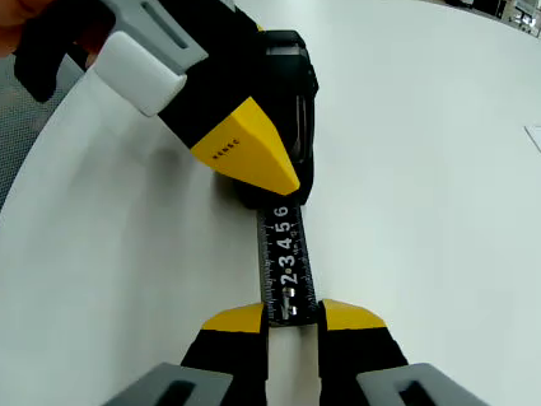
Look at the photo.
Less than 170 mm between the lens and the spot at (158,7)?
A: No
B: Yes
B
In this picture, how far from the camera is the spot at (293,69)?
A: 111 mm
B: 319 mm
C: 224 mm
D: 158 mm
A
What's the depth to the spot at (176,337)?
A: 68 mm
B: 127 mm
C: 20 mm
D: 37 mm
B
